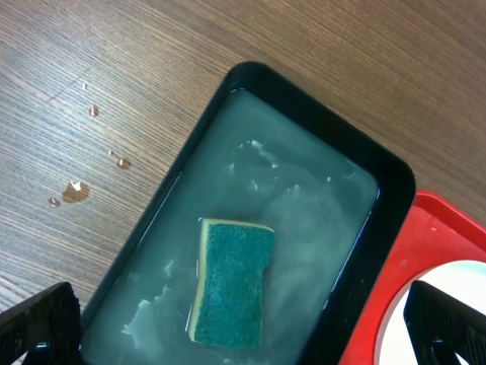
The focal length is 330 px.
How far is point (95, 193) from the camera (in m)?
0.26
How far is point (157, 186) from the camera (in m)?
0.27
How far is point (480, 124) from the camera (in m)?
0.35
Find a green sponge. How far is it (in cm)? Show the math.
Location: (236, 248)
Edge pixels: (223, 345), (239, 222)
Apparent size = sqrt((239 - 223)^2 + (345 - 222)^2) = 124 px
Actual size: about 9.1 cm
Depth = focal length * actual size / apparent size = 330 * 9.1 / 124 = 24.2 cm
